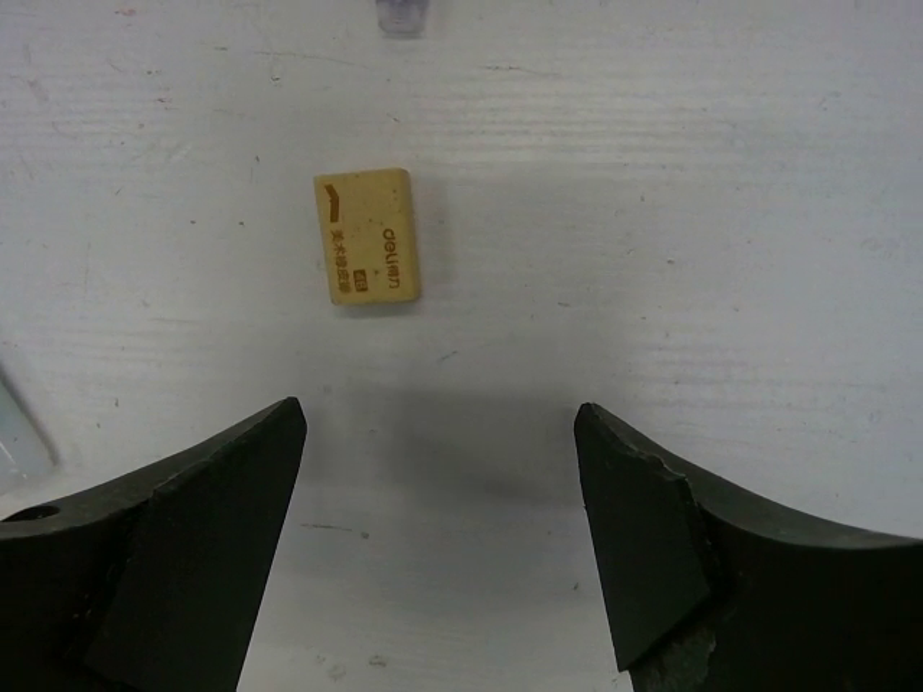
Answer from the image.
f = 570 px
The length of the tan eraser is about 3.2 cm.
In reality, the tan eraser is 2.2 cm wide.
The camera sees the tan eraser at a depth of 13.8 cm.
